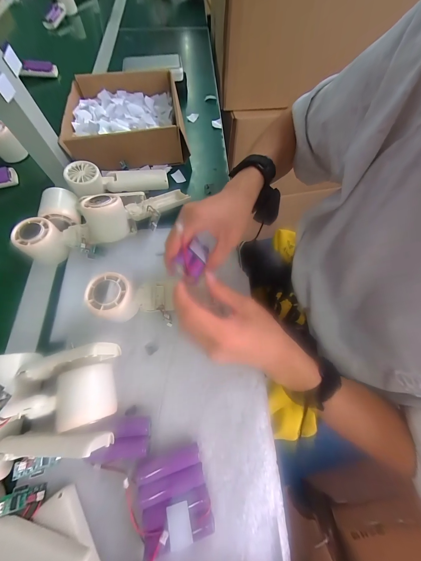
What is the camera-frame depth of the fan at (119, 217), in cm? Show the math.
Opposite edges: (83, 217), (189, 198)
Actual size across the line of sight ≈ 17.3 cm
Size in pixels = √((189 - 83)² + (217 - 198)²) = 108 px
Focal length ≈ 210 px
Depth = focal length × actual size / size in pixels = 210 × 17.3 / 108 = 33.6 cm
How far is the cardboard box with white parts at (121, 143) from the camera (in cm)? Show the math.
Opposite edges: (58, 137), (186, 137)
Actual size across the line of sight ≈ 26.1 cm
Size in pixels = 186 - 58 = 128 px
Depth = focal length × actual size / size in pixels = 210 × 26.1 / 128 = 42.8 cm
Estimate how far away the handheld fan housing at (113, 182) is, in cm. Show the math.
Opposite edges: (65, 180), (166, 171)
Actual size across the line of sight ≈ 17.9 cm
Size in pixels = √((166 - 65)² + (180 - 171)²) = 101 px
Depth = focal length × actual size / size in pixels = 210 × 17.9 / 101 = 37.2 cm
